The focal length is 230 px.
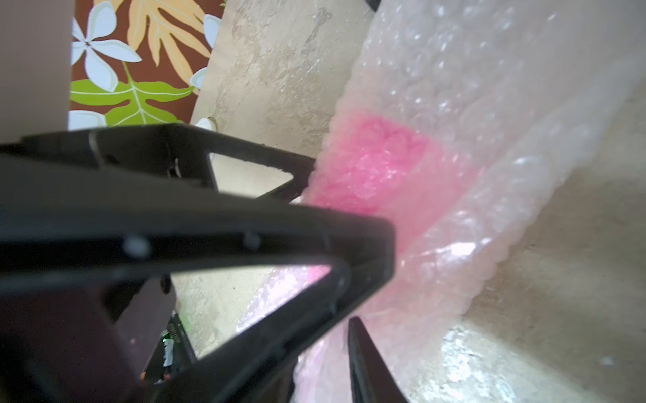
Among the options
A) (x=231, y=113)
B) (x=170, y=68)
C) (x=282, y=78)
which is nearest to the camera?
(x=282, y=78)

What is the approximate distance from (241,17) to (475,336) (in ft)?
1.831

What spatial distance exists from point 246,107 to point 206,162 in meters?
0.272

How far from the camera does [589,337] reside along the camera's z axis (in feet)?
0.347

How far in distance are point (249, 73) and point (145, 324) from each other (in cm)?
38.3

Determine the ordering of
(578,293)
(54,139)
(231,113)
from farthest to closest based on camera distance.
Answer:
1. (231,113)
2. (578,293)
3. (54,139)

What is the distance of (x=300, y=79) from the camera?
0.281 meters

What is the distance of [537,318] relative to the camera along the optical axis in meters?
0.118

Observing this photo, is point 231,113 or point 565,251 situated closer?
point 565,251

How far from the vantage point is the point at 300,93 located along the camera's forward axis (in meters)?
0.277

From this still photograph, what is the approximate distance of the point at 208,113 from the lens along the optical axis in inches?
18.02

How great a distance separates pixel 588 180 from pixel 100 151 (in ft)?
0.678

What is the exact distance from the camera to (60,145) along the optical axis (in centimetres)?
6.6

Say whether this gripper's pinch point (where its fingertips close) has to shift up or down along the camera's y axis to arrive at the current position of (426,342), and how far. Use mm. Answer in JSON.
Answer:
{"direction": "down", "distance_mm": 33}

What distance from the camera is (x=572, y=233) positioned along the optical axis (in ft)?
0.376

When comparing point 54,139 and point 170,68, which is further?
point 170,68

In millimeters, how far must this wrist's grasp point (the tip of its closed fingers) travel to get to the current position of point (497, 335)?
104

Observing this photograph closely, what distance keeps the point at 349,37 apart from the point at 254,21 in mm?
250

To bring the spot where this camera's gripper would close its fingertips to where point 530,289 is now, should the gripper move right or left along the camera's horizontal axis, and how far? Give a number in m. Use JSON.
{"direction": "right", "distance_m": 0.111}

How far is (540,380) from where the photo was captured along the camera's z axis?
0.371ft

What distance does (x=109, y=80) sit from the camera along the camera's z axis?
0.451 metres

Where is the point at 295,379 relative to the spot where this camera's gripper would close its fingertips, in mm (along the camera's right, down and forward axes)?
(-19, 68, 66)

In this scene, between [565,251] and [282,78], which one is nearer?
[565,251]

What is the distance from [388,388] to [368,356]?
1.1 cm

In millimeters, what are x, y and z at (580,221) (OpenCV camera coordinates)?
(131, 9, 113)

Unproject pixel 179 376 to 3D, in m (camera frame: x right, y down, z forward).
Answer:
(-0.032, 0.037, 0.050)

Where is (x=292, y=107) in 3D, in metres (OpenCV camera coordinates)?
(-0.036, -0.109, 0.283)
